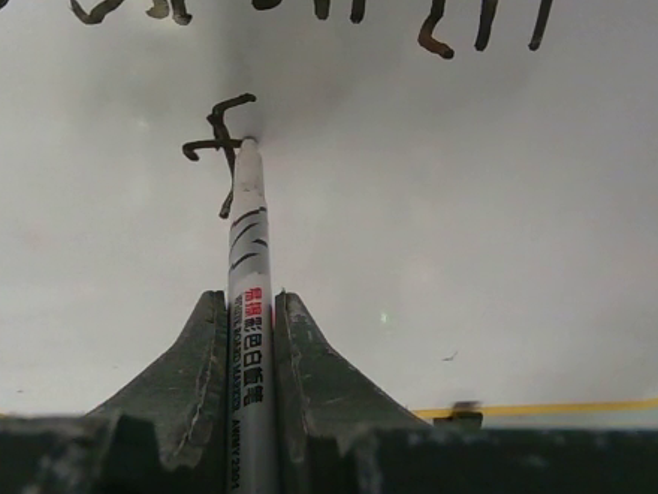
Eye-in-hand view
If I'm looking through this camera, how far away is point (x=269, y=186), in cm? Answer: around 20.9 cm
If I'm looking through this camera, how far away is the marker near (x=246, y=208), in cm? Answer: around 16.7 cm
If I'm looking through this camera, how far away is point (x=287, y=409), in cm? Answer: around 8.5 cm
